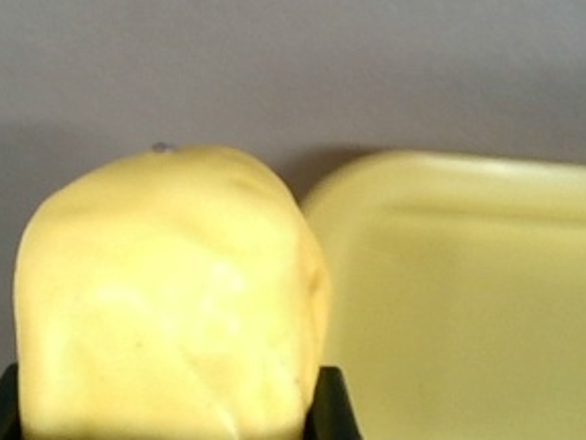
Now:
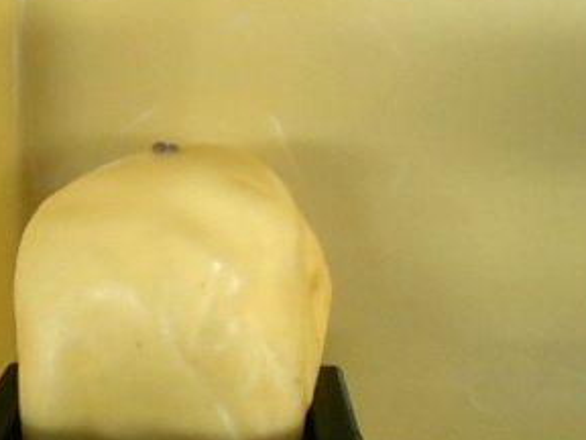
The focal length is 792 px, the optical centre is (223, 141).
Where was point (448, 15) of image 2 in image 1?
out of view
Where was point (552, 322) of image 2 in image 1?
out of view
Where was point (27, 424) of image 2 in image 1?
on the gripper
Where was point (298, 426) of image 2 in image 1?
moved
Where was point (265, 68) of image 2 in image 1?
[491, 332]
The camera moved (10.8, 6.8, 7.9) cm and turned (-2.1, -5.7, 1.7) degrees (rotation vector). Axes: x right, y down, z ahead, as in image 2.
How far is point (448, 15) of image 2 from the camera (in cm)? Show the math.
Same point in image 1: out of view, so can't triangulate
Depth ≈ 17.0 cm
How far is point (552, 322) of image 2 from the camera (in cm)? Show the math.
Same point in image 1: out of view, so can't triangulate
Depth ≈ 18.1 cm
